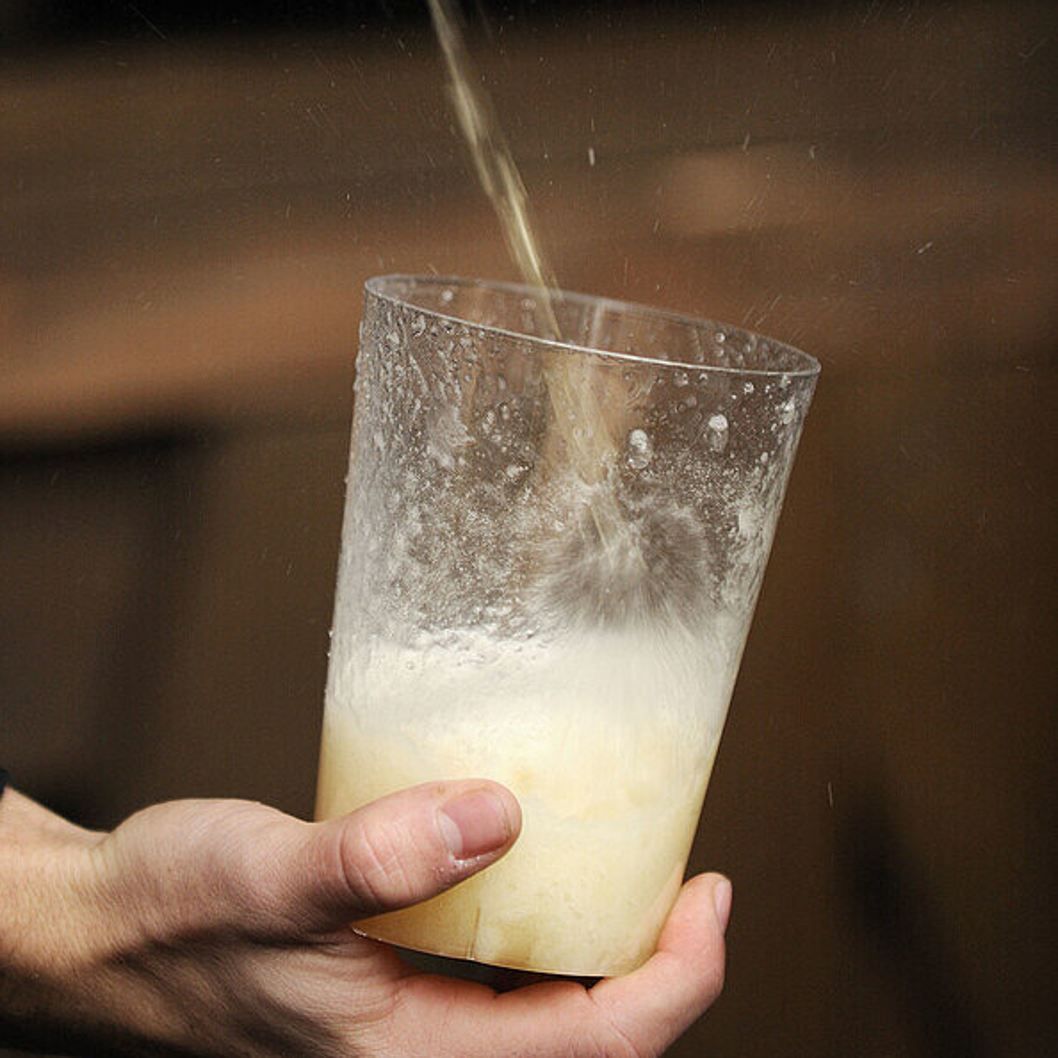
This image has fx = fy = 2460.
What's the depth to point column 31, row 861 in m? 0.541 meters
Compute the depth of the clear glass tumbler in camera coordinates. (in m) 0.444 meters
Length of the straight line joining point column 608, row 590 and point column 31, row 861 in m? 0.168 meters
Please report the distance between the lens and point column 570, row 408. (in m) 0.436 meters
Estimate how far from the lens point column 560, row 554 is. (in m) 0.444 meters
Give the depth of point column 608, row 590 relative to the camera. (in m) 0.445 meters
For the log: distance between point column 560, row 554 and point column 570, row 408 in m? 0.028 meters
